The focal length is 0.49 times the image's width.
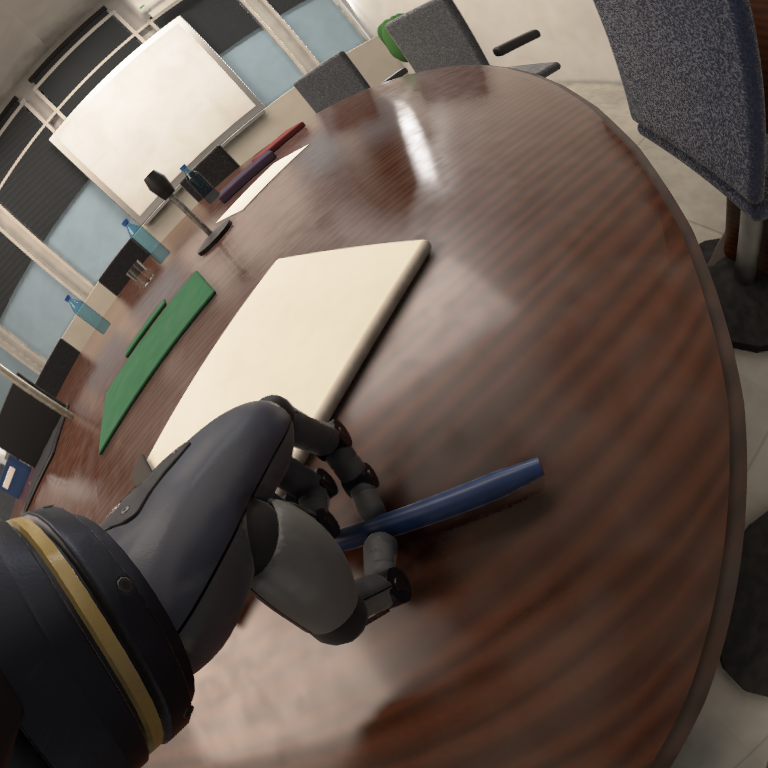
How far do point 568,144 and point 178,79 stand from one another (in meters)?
3.908

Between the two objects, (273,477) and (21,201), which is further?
(21,201)

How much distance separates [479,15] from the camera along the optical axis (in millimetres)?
1893

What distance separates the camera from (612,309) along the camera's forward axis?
0.562 ft

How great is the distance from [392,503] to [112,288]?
3.054m

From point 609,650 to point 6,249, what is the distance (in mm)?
4683

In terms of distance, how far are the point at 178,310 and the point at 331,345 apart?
513mm

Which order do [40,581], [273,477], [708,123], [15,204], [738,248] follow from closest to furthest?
[40,581]
[273,477]
[708,123]
[738,248]
[15,204]

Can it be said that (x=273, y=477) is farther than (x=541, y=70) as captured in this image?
No

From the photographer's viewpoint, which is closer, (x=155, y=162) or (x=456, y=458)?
(x=456, y=458)

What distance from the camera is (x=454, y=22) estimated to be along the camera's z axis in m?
0.843

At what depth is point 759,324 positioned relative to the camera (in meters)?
0.620

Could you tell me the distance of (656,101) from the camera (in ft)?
1.465

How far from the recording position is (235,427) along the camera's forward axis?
109mm

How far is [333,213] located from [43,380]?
2989 mm

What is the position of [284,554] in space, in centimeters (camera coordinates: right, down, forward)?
(-2.6, 4.4, 8.7)

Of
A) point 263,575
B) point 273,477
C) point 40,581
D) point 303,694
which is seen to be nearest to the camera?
point 40,581

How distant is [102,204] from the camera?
8.730 ft

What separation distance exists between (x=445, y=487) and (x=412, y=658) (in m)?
0.084

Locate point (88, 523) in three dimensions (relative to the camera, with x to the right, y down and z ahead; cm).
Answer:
(-6.2, 2.9, 5.7)

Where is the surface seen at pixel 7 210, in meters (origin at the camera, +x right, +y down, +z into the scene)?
(-3.723, -1.716, 2.048)

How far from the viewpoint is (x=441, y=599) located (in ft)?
0.475

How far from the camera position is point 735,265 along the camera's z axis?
2.192ft
